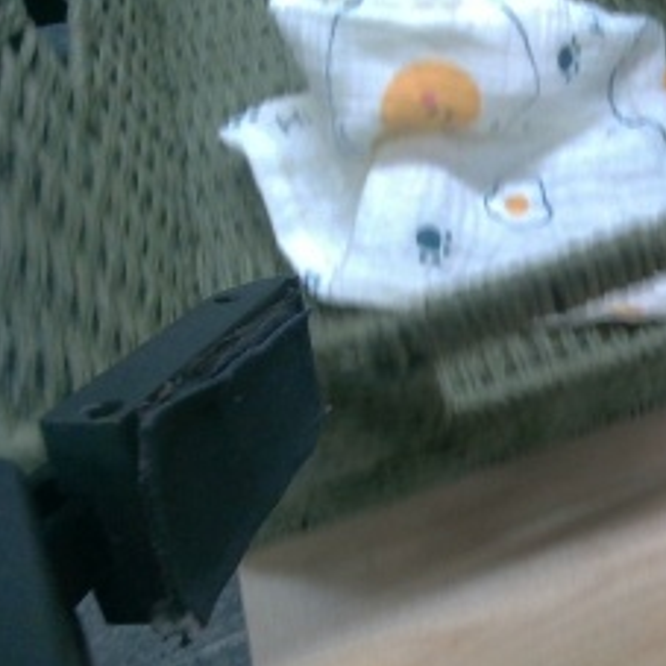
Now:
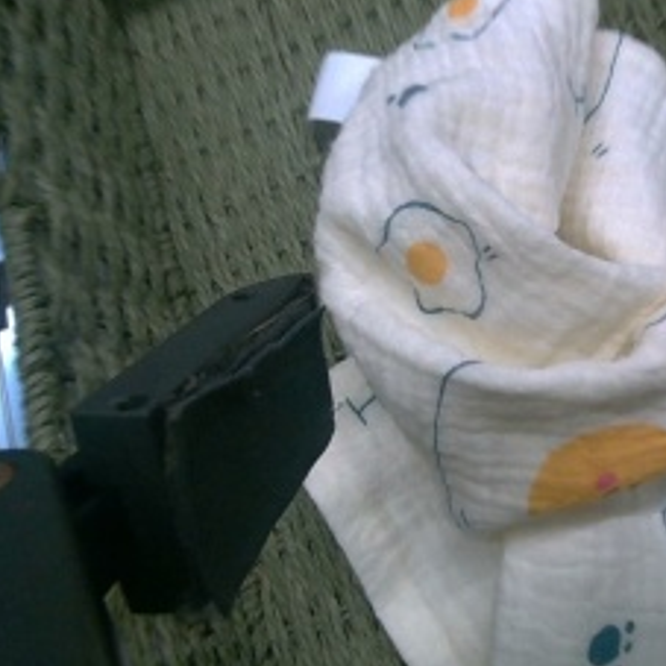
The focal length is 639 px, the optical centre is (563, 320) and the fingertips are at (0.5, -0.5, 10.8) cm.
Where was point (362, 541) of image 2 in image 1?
[275, 193]
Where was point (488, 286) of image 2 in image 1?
out of view
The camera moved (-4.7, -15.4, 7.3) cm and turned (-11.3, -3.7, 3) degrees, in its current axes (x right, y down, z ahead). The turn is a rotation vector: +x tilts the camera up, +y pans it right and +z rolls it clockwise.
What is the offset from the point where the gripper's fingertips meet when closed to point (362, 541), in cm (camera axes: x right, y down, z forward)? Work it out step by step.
Same point in image 1: (275, 193)
Lens distortion: small
Without the rotation = (275, 193) rotated by (11.3, 3.7, -3) degrees = (299, 76)
Disparity in y = 76 - 541 = -465 px
Pixels from centre = 76 - 320 = -244 px
Depth = (focal length · move down - pixels from centre · move ahead) / disparity = (639 · (-15.4) - (-244) · 7.3) / (-465) = (-9840.6 - (-1781.2)) / (-465) = -8059.4 / (-465) = 17.3 cm
Right of the camera = (x - centre x) · depth / focal length = (362 - 563) · 17.3 / 639 = -5.4 cm
Down from the camera = (y - centre y) · depth / focal length = (541 - 320) · 17.3 / 639 = 6.0 cm
Offset = (right, down, depth) - fingertips = (-5.4, 6.0, 17.3) - (0.5, -0.5, 10.8) = (-5.9, 6.5, 6.5) cm
Is that point where the fingertips would close? no
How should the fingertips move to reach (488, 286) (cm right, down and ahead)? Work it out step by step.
Same point in image 1: out of view, so can't triangulate
Depth ≈ 14.7 cm
Right of the camera = (x - centre x) · depth / focal length = (488 - 563) · 14.7 / 639 = -1.7 cm
Down from the camera = (y - centre y) · depth / focal length = (286 - 320) · 14.7 / 639 = -0.8 cm
Offset = (right, down, depth) - fingertips = (-1.7, -0.8, 14.7) - (0.5, -0.5, 10.8) = (-2.2, -0.3, 3.9) cm
Is that point where the fingertips would close? no
